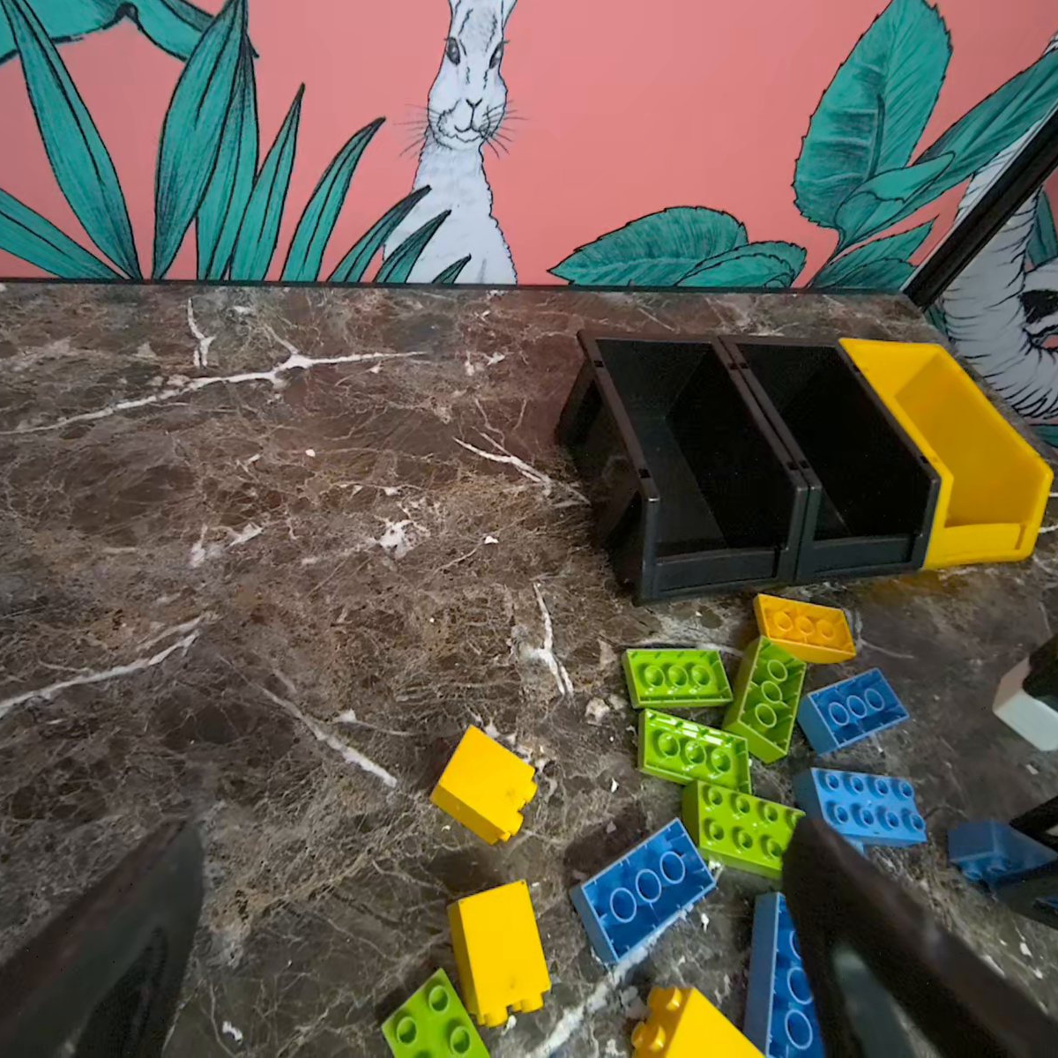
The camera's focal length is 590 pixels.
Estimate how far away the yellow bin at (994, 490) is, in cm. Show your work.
Real size ~ 18.7 cm
Opposite edges: (922, 343), (1004, 561)
Size in the image = sqrt((1004 - 922)**2 + (561 - 343)**2) = 233 px
Distance = focal length * real size / size in the image = 590 * 18.7 / 233 = 47.4 cm
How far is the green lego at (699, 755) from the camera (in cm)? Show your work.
Real size ~ 6.8 cm
Opposite edges: (639, 738), (749, 770)
Size in the image = sqrt((749 - 639)**2 + (770 - 738)**2) = 115 px
Distance = focal length * real size / size in the image = 590 * 6.8 / 115 = 34.9 cm
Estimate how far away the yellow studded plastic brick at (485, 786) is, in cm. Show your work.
Real size ~ 4.0 cm
Opposite edges: (449, 761), (520, 812)
Size in the image = sqrt((520 - 449)**2 + (812 - 761)**2) = 87 px
Distance = focal length * real size / size in the image = 590 * 4.0 / 87 = 27.1 cm
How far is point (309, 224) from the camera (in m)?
0.503
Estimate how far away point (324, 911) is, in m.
0.271
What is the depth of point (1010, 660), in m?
0.450
